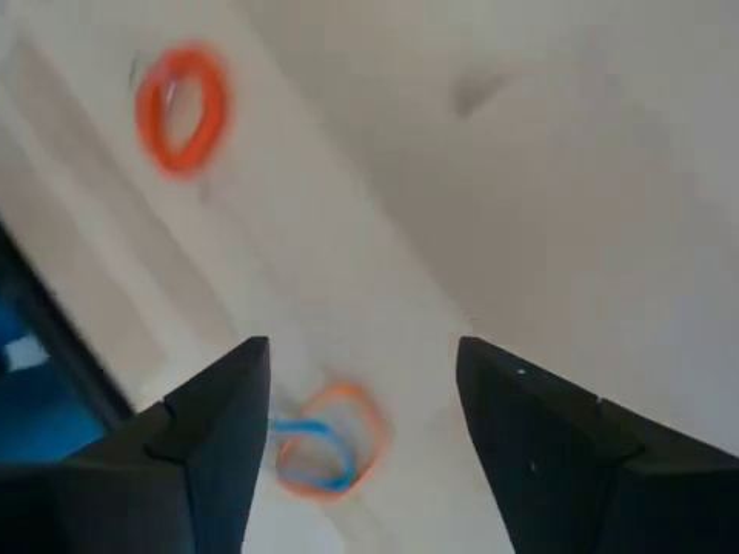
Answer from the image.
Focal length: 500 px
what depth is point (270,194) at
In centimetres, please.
22 cm

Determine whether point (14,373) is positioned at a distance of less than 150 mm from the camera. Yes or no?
no

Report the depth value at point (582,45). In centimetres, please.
18 cm

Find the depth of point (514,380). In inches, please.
3 in

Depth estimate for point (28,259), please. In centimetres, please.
27 cm

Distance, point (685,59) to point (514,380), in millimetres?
151 mm

